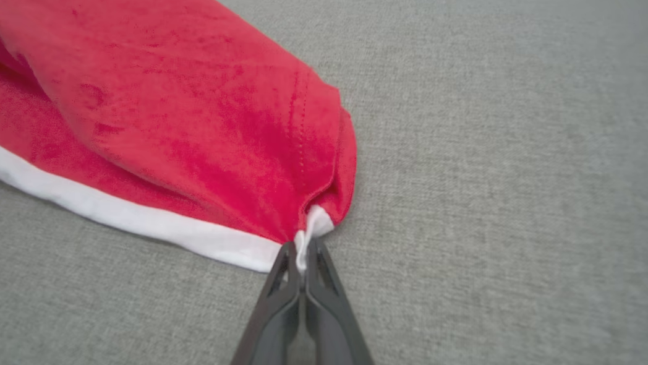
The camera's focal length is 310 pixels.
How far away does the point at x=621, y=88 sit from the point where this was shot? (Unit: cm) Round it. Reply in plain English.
The point at x=621, y=88 lies at roughly 14 cm from the camera.
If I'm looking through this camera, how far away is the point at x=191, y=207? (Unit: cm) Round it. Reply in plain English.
Seen from the camera, the point at x=191, y=207 lies at a depth of 11 cm.
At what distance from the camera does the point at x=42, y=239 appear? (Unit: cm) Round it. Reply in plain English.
The point at x=42, y=239 appears at a camera distance of 11 cm.
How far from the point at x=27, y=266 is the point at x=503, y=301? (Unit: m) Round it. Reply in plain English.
The direct distance between the point at x=503, y=301 and the point at x=27, y=266 works out to 0.16 m.
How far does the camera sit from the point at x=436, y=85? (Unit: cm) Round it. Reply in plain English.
The estimated depth of the point at x=436, y=85 from the camera is 15 cm.
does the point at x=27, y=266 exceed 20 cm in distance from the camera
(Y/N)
N
